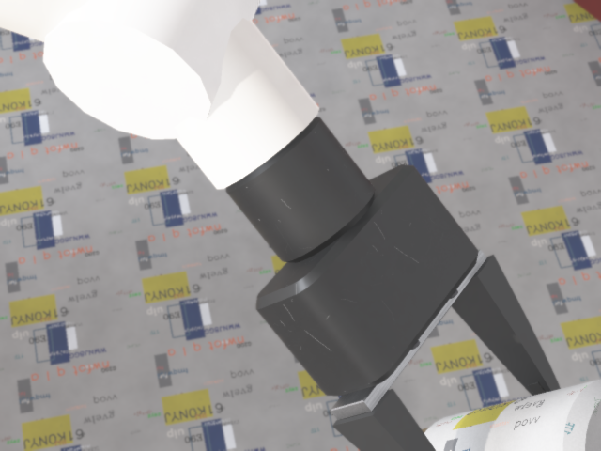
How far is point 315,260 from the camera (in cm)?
51.6

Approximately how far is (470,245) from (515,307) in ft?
0.136

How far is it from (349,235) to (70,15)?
0.139 meters

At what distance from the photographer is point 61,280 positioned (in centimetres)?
178.0

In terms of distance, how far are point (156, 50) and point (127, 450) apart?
48.55 inches

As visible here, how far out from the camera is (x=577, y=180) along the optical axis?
1876 millimetres

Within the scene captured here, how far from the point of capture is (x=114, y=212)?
72.41 inches

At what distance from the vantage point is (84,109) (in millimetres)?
527

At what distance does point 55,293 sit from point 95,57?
1.309 m

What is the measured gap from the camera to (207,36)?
1.607ft

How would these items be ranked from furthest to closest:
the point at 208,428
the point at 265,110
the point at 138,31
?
the point at 208,428, the point at 265,110, the point at 138,31

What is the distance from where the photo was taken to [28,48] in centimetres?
199.7

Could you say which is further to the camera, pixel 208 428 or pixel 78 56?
pixel 208 428

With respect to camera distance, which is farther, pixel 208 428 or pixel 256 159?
pixel 208 428

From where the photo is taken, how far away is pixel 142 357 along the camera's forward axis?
1719 millimetres

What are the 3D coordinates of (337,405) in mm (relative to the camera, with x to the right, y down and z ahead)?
(15, 73, 528)

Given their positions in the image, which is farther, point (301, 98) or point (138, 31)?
point (301, 98)

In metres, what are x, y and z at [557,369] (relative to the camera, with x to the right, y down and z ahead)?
(0.340, 0.191, 1.715)

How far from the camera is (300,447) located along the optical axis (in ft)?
5.424

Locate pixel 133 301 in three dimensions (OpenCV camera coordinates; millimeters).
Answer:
(-227, 103, 1764)

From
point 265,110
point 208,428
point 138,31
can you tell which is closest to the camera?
point 138,31

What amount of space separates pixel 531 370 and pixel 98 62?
0.783 ft

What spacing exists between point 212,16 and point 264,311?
120 mm
